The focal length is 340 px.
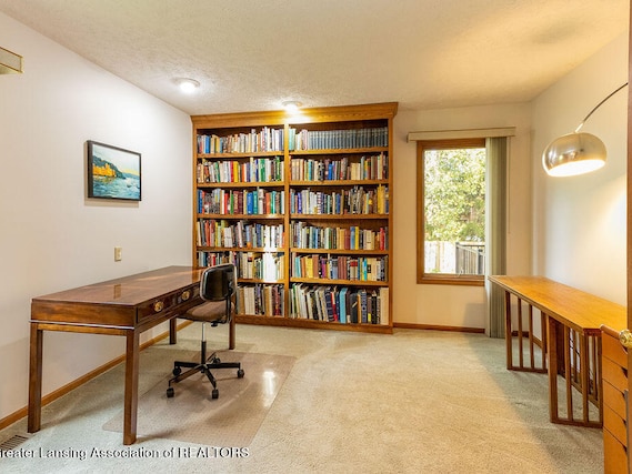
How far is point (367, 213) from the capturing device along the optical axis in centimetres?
368

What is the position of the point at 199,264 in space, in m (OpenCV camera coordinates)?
(-1.42, 0.34, 4.06)

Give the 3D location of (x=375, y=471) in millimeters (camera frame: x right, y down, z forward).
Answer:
(290, 1140, 1643)

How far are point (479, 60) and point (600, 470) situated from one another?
8.59 feet

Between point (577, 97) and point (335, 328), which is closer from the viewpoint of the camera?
point (577, 97)

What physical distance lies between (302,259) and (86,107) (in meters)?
2.40

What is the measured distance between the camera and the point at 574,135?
1.97 m

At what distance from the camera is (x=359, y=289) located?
3858mm

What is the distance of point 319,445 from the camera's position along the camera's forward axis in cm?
183

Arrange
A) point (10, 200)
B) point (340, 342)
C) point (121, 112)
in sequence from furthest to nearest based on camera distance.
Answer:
point (340, 342)
point (121, 112)
point (10, 200)

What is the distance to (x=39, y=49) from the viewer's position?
2.12m

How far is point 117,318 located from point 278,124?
8.94 ft

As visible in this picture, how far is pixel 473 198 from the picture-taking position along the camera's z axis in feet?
12.3

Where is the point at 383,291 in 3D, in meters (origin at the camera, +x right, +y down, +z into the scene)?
(0.72, 0.58, 3.62)

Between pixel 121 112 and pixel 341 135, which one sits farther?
pixel 341 135

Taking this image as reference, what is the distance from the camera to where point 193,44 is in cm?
227

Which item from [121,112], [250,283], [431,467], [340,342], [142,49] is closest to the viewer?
[431,467]

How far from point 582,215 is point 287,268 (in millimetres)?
2700

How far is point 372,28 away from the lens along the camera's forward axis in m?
2.10

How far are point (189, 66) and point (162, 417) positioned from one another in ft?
8.23

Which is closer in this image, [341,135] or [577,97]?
[577,97]

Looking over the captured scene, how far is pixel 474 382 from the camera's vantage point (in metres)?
2.57

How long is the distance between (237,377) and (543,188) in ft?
10.7
